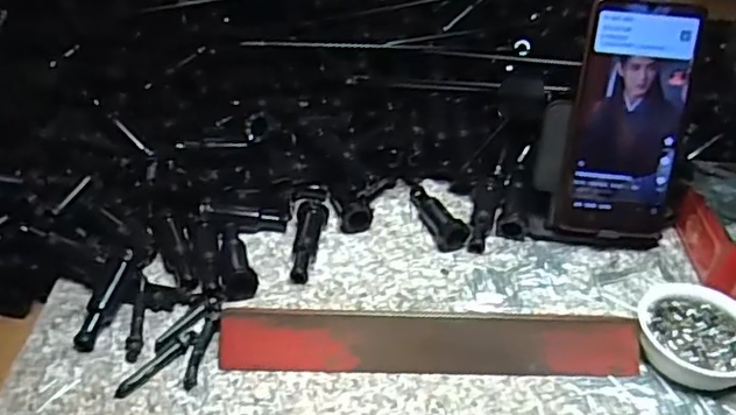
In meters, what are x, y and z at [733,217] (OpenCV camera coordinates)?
(0.266, 0.007, 0.507)

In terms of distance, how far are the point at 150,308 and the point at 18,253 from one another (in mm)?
111

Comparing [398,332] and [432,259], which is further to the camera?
[432,259]

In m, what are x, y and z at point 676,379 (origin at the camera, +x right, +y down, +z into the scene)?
(0.189, 0.105, 0.428)

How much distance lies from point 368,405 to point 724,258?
273 millimetres

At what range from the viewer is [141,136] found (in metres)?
0.57

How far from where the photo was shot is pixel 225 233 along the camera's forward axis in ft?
1.66

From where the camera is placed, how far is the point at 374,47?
57.8 cm

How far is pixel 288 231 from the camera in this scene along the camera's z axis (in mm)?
521

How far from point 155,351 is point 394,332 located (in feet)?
0.49

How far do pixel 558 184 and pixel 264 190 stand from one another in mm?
224

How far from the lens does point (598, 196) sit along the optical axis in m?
0.51

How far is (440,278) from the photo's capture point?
49.5 centimetres

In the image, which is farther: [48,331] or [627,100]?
[627,100]

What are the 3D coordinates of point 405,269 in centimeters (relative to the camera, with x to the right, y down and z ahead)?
(2.7, 4.5, 49.9)

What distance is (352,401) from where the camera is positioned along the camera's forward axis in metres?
0.41

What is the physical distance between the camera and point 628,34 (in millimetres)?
482

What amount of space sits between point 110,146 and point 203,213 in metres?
0.11

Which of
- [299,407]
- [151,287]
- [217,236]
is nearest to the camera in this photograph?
[299,407]

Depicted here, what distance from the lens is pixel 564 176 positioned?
20.17 inches

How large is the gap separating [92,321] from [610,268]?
14.36 inches

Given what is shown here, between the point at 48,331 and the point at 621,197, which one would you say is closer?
the point at 48,331

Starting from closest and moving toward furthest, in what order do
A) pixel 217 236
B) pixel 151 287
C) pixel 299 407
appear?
pixel 299 407 → pixel 151 287 → pixel 217 236
